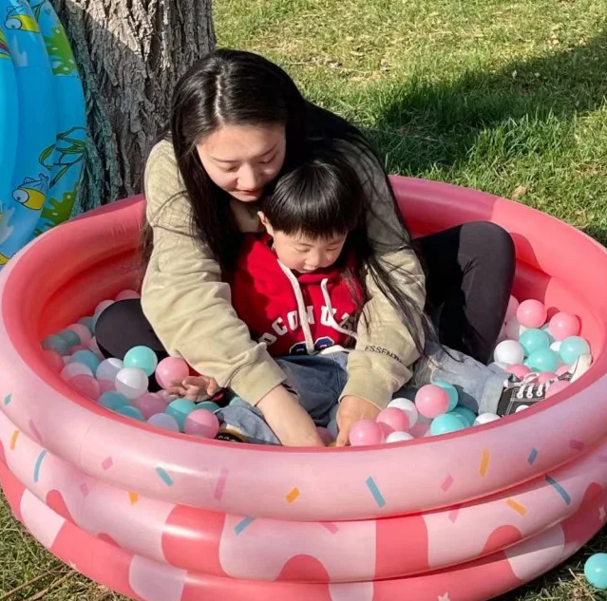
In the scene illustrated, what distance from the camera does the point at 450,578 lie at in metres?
2.11

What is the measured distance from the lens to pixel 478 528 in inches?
79.7

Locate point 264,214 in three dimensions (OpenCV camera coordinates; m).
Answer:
(-0.10, -0.22, 2.45)

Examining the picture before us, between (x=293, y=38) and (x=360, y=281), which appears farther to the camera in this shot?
(x=293, y=38)

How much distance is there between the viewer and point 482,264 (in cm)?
286

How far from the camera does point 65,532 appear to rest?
2.28 m

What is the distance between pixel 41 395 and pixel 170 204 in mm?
669

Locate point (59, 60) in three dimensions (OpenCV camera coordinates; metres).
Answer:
(-0.79, -0.78, 3.19)

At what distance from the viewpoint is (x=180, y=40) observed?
135 inches

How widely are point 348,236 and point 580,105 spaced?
2380 mm

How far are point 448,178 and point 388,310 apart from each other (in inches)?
61.2

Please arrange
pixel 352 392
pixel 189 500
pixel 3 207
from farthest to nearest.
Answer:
pixel 3 207 > pixel 352 392 > pixel 189 500

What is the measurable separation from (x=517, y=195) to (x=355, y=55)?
2.05 meters

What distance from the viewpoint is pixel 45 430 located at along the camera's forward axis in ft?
6.98

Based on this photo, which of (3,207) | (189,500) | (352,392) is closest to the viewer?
(189,500)

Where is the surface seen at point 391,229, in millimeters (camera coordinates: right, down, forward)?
(245, -198, 2695)

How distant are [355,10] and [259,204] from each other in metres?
4.18

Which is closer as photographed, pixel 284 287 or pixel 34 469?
pixel 34 469

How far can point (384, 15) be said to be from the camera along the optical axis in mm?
6206

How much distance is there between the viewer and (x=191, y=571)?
6.92 ft

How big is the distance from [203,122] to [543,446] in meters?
1.06

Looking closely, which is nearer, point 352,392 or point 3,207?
point 352,392

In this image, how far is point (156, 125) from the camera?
11.4ft
